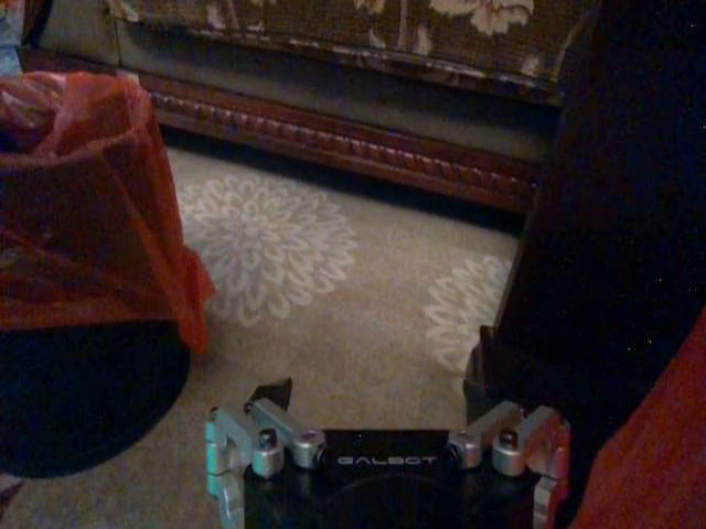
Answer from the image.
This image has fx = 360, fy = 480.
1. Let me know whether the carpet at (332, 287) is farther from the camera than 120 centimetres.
No
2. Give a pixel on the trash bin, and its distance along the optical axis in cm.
(77, 398), 37.1 centimetres
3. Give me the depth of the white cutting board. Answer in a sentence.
I don't see any white cutting board in this image.
